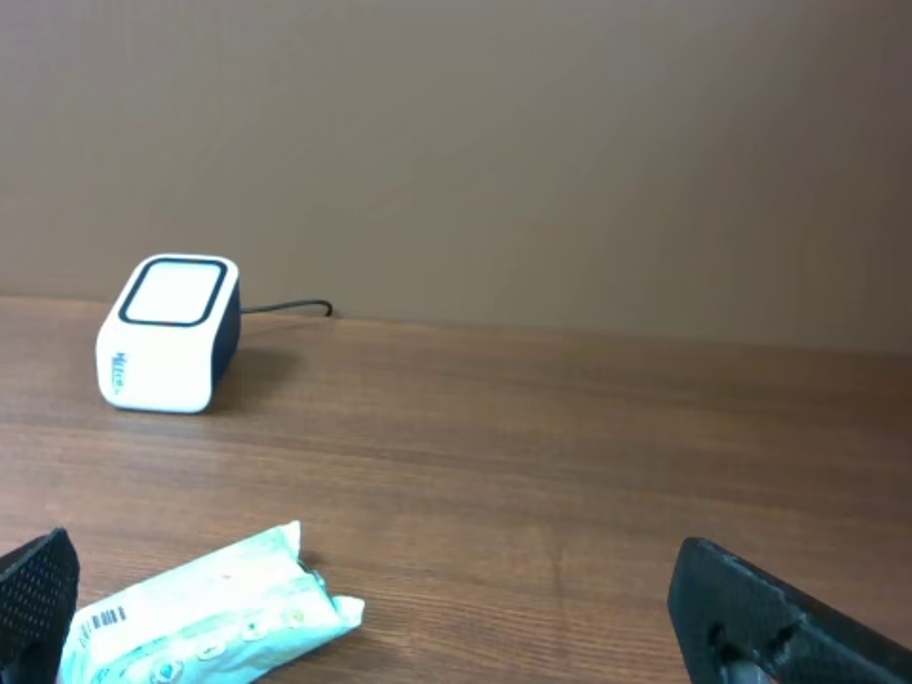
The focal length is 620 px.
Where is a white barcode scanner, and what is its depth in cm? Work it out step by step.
Position in the image: (171, 329)
Edges: (101, 327), (237, 337)
Apparent size = √((237 - 101)² + (337 - 327)²) = 136 px
True size ≈ 10.2 cm
Depth = focal length · true size / apparent size = 620 · 10.2 / 136 = 46.5 cm
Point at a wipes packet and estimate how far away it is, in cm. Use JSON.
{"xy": [238, 610], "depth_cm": 26.6}
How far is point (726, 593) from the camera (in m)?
0.080
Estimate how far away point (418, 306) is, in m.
0.629
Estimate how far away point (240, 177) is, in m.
0.594
